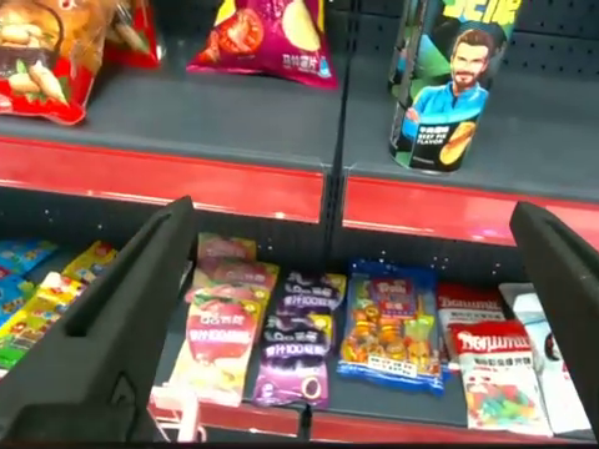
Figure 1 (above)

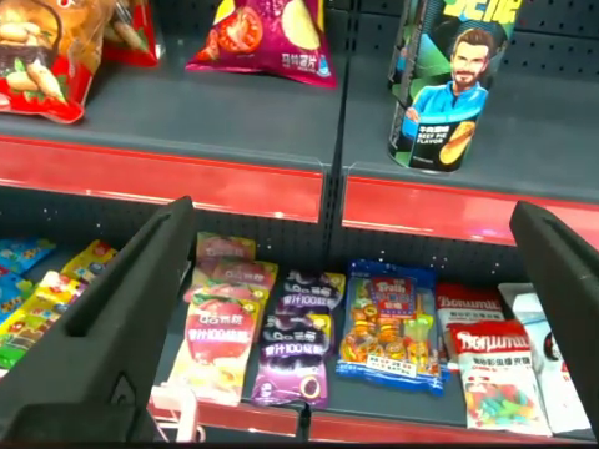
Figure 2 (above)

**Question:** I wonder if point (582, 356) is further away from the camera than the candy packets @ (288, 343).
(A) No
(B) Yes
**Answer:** A

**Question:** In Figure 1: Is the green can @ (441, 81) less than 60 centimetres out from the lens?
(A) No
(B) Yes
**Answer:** B

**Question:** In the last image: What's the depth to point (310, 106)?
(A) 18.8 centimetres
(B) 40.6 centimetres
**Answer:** B

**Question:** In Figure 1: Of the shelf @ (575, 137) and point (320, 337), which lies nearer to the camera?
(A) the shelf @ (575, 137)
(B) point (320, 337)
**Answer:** A

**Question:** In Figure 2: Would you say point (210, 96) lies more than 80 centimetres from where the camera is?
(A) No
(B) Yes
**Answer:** A

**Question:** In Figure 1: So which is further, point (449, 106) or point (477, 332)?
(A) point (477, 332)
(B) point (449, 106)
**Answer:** A

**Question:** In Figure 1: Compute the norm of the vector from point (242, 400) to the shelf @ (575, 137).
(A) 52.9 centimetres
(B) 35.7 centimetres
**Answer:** A

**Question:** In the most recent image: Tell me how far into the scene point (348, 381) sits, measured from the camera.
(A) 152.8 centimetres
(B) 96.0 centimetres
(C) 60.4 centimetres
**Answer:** C

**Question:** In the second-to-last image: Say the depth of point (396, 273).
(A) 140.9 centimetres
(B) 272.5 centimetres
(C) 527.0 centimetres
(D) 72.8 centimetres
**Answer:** D

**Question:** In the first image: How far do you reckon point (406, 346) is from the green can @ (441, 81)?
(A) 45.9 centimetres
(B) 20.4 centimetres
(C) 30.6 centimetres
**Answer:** A

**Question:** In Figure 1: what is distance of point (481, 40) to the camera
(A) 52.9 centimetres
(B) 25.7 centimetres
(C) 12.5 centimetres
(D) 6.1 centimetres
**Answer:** B

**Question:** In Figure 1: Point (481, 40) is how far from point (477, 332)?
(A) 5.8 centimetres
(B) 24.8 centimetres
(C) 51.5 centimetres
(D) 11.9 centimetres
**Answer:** C

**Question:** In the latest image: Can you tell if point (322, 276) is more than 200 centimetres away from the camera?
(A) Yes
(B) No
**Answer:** B

